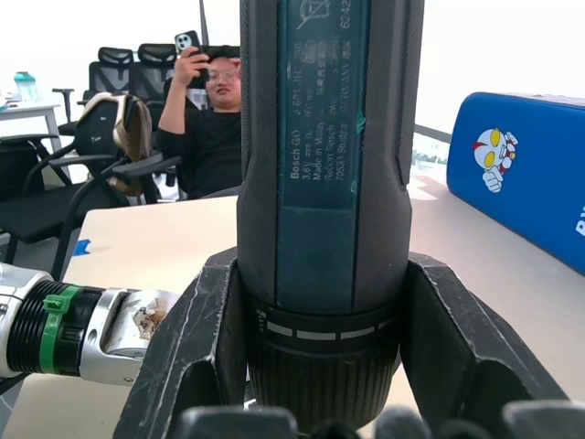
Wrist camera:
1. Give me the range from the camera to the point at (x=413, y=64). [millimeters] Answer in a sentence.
The distance from the camera to the point at (x=413, y=64) comes out to 64 mm.
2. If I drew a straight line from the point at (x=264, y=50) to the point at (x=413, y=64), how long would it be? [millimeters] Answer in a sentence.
Measured in 3D, the distance from the point at (x=264, y=50) to the point at (x=413, y=64) is 27 mm.
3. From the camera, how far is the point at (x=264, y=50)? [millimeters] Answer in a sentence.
From where the picture was taken, the point at (x=264, y=50) is about 63 mm away.
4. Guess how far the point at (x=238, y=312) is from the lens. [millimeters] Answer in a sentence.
As far as I can tell, the point at (x=238, y=312) is 73 mm from the camera.
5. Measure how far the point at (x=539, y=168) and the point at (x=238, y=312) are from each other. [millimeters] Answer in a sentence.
The point at (x=539, y=168) and the point at (x=238, y=312) sit about 558 mm from each other.
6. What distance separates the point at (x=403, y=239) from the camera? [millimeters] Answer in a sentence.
The picture puts the point at (x=403, y=239) at a depth of 70 mm.
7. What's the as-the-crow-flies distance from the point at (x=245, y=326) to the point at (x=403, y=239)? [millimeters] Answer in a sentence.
The real-world distance between the point at (x=245, y=326) and the point at (x=403, y=239) is approximately 39 mm.
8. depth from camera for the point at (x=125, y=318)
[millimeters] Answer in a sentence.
The distance between the lens and the point at (x=125, y=318) is 213 mm.
